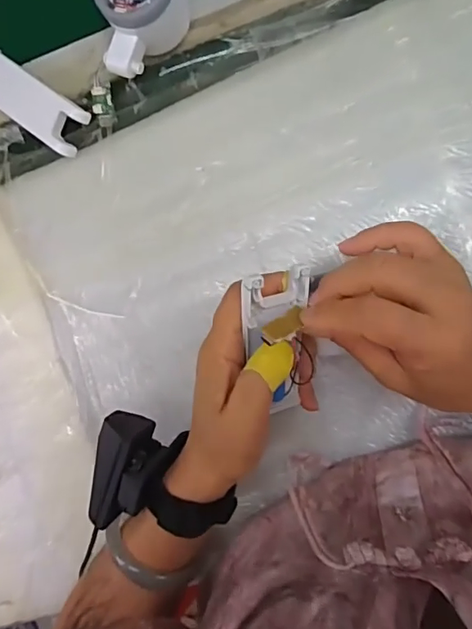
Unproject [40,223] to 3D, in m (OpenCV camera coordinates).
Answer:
(-0.160, -0.075, 0.406)

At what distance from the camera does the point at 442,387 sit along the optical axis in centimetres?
26.3

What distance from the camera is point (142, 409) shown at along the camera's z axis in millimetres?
398

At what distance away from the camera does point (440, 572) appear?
252mm

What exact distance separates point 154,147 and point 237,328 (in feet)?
0.613

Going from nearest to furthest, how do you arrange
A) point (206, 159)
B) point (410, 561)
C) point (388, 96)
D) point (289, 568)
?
point (410, 561) → point (289, 568) → point (388, 96) → point (206, 159)

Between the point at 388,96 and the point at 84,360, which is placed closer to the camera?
the point at 388,96

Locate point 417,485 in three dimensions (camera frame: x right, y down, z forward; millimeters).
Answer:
(115, 107, 312)

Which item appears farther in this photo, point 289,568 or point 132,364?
point 132,364

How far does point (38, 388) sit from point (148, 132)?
225 mm

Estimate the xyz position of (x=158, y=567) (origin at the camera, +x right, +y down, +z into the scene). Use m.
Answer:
(-0.051, 0.167, 0.334)

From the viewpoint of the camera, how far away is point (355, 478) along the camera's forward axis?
1.129ft

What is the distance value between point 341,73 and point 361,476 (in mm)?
290

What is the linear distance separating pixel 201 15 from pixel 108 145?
12.4cm

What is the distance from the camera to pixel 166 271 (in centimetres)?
39.7

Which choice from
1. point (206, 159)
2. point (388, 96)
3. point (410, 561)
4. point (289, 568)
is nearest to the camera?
point (410, 561)

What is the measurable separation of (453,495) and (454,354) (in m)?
0.111

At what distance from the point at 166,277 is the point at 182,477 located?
0.160 m

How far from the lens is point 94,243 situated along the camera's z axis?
1.321 ft

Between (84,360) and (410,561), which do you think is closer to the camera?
(410,561)

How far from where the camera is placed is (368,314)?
0.252 metres

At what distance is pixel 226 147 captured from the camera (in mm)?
378

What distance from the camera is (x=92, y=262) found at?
0.404 meters
